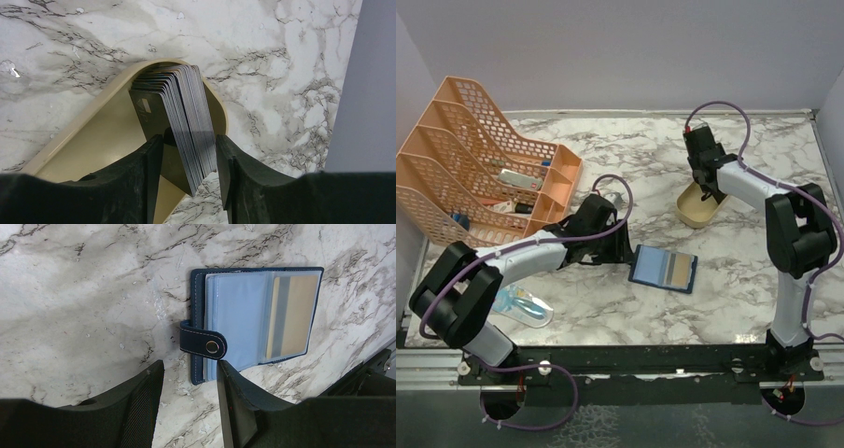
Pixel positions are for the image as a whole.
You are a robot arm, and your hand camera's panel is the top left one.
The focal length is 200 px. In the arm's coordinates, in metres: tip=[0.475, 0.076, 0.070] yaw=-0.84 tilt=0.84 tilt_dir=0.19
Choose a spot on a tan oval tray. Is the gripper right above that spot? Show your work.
Tan oval tray: pixel (93, 140)
Where the gripper would land: (189, 138)
Gap right in the image ≈ -0.062 m
Gap up in the image ≈ -0.006 m
Image right, in the arm's axes = (cos(yaw), sin(yaw)) = (cos(-0.84), sin(-0.84)) = (0.667, -0.745)
Image up, in the arm's axes = (-sin(yaw), cos(yaw)) = (0.745, 0.667)
Move = gap right × image right + gap up × image up = -0.062 × (0.667, -0.745) + (-0.006) × (0.745, 0.667) = (-0.046, 0.042) m
Target = tip + move = (0.475, 0.076) + (-0.046, 0.042) = (0.429, 0.118) m
Distance to move = √((-0.046)² + 0.042²) = 0.062 m
Lined up (within 0.02 m)? 0.062 ≥ 0.02, so no
